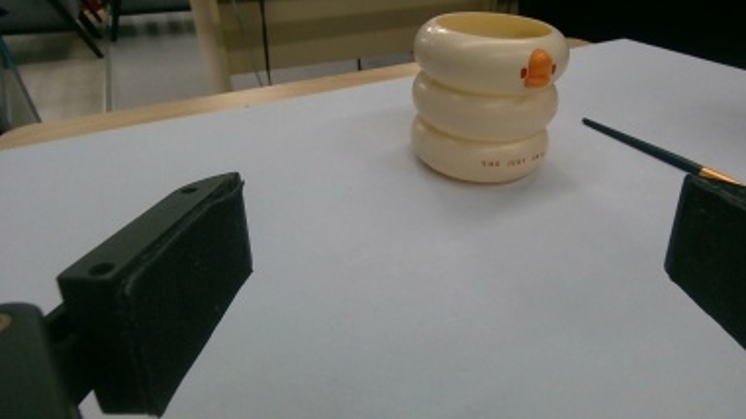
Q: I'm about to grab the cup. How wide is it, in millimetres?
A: 98 mm
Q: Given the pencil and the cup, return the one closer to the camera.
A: the cup
